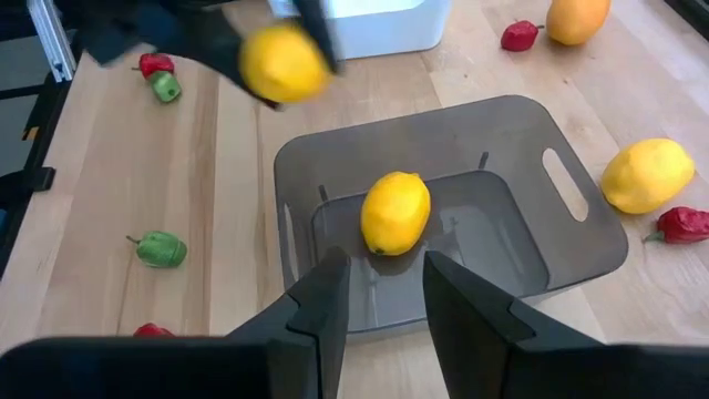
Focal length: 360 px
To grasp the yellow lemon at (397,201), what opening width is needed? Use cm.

Something like 5.0 cm.

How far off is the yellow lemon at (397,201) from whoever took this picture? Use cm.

Looks like 25.8 cm.

